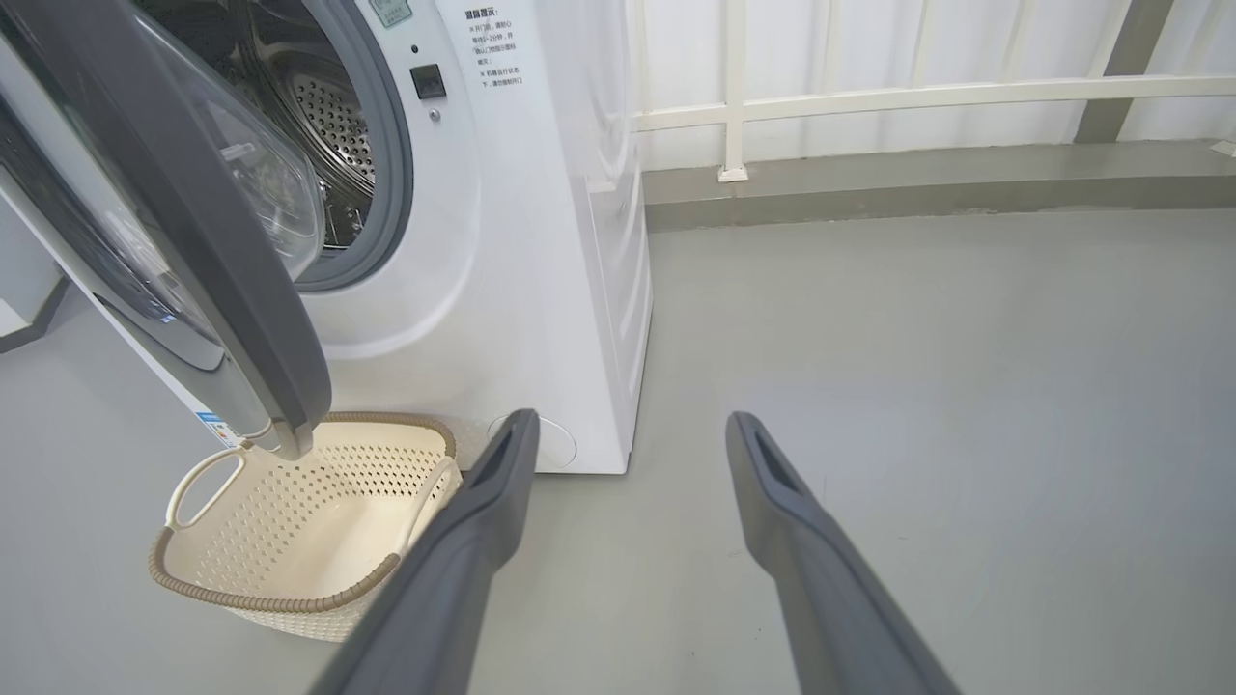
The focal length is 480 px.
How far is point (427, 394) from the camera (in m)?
0.518
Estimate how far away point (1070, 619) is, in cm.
38.8
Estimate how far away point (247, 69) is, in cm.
59.2
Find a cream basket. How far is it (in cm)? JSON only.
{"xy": [290, 522], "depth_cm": 56.8}
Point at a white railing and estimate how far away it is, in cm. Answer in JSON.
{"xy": [870, 97], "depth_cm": 98.9}
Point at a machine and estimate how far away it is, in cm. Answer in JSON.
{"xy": [542, 271], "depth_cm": 40.0}
